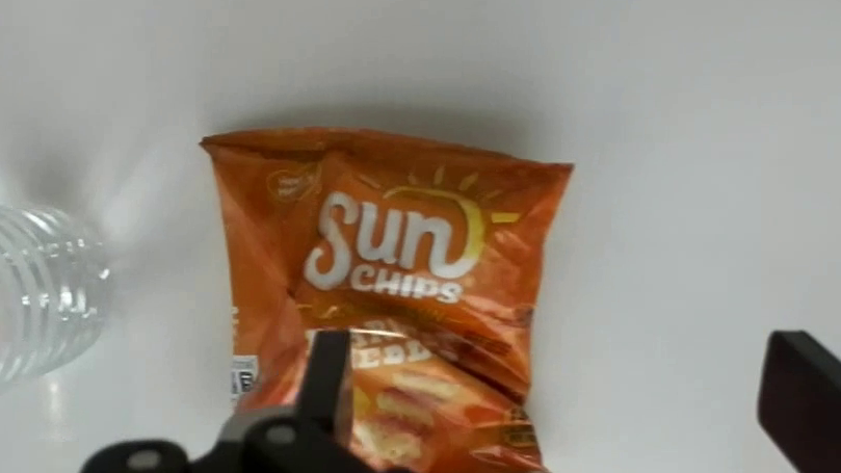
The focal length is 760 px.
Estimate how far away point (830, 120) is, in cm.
27.9
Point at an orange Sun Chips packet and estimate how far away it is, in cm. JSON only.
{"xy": [392, 305], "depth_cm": 27.0}
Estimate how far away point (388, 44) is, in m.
0.287
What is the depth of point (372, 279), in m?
0.262
